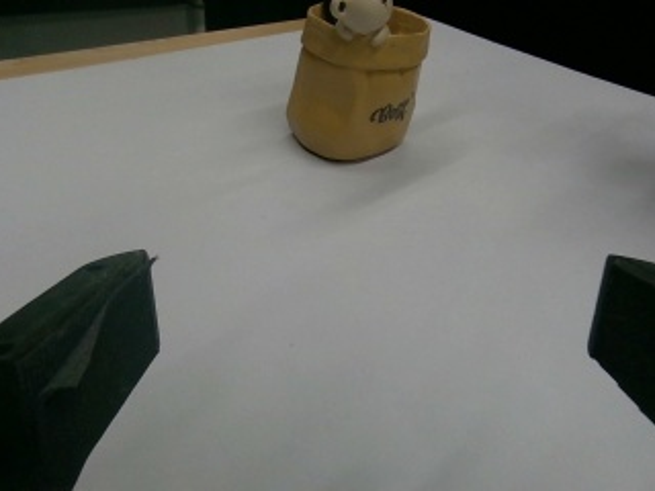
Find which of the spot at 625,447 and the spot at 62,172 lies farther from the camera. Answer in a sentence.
In this photo, of the spot at 625,447 and the spot at 62,172, the more distant one is the spot at 62,172.
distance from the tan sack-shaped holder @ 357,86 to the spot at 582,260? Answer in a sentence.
The spot at 582,260 lies at a distance from the tan sack-shaped holder @ 357,86 of about 15.4 cm.
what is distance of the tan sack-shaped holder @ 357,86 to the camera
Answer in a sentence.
The distance from the camera to the tan sack-shaped holder @ 357,86 is 25.1 cm.
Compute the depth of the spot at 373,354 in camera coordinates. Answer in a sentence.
Looking through the camera, the spot at 373,354 is about 17.5 cm away.
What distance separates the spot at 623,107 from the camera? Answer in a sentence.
The distance from the camera to the spot at 623,107 is 41.6 cm.
